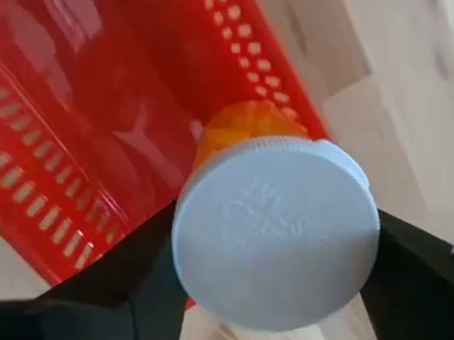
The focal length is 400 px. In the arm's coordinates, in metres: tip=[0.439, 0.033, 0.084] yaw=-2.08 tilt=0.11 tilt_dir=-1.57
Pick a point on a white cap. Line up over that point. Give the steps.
White cap: at (277, 225)
Going straight down, the gripper lands at: (275, 214)
Offset right in the picture ≈ -0.004 m
Offset up in the picture ≈ 0.011 m, after correcting for the viewing angle (in raw pixels, the point is below the landing spot)
Picture right, in the arm's axes = (cos(yaw), sin(yaw)) = (cos(-2.08), sin(-2.08)) = (-0.487, -0.873)
Picture up, in the arm's axes = (-sin(yaw), cos(yaw)) = (0.873, -0.487)
Move = offset right × picture right + offset up × picture up = -0.004 × (-0.487, -0.873) + 0.011 × (0.873, -0.487) = (0.012, -0.002) m
Goal = tip + move = (0.439, 0.033) + (0.012, -0.002) = (0.451, 0.031) m
Length of the move = √(0.012² + (-0.002)²) = 0.012 m
Lined up before moving (within 0.02 m)? 0.012 < 0.02, so yes
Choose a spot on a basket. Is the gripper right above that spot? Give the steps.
Basket: at (52, 43)
Going straight down, the gripper lands at: (275, 214)
Offset right in the picture ≈ -0.081 m
Offset up in the picture ≈ 0.042 m
Picture right, in the arm's axes = (cos(yaw), sin(yaw)) = (cos(-2.08), sin(-2.08)) = (-0.487, -0.873)
Picture up, in the arm's axes = (-sin(yaw), cos(yaw)) = (0.873, -0.487)
Move = offset right × picture right + offset up × picture up = -0.081 × (-0.487, -0.873) + 0.042 × (0.873, -0.487) = (0.076, 0.050) m
Goal = tip + move = (0.439, 0.033) + (0.076, 0.050) = (0.515, 0.083) m
Length of the move = √(0.076² + 0.050²) = 0.091 m
Lined up (within 0.02 m)? 0.091 ≥ 0.02, so no
